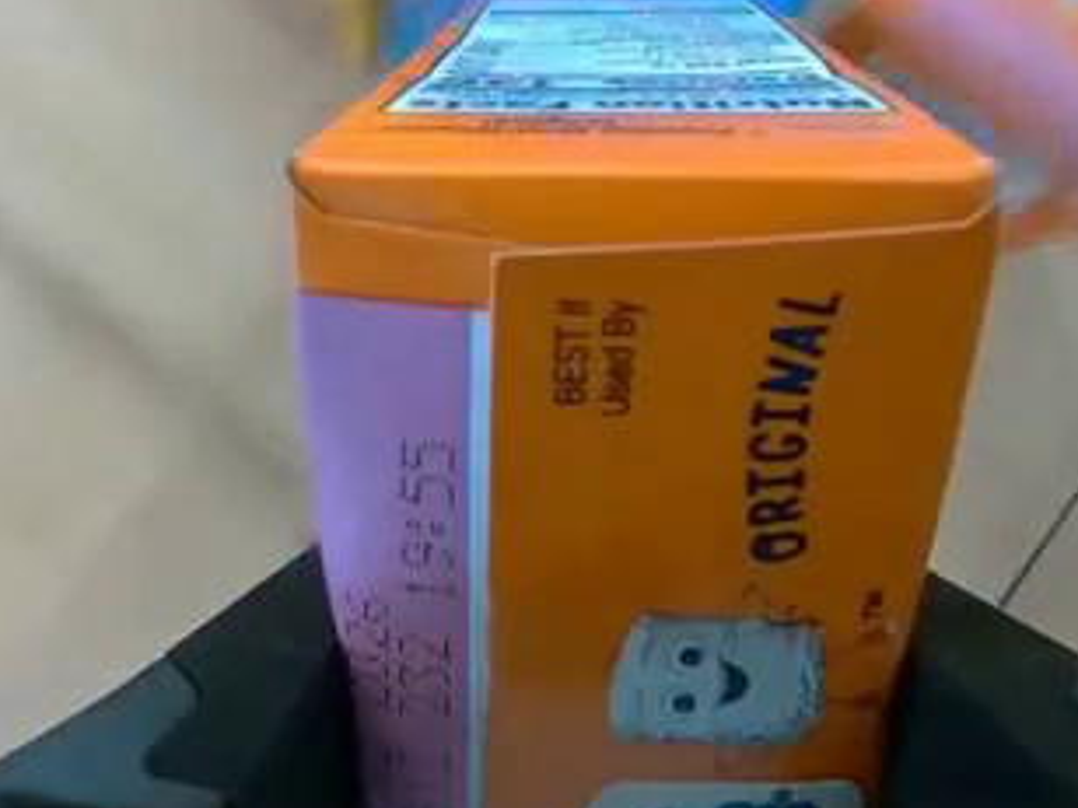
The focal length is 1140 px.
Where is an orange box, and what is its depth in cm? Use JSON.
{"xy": [649, 229], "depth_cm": 6.3}
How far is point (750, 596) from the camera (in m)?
0.071
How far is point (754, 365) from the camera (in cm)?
6.5
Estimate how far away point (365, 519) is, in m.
0.071
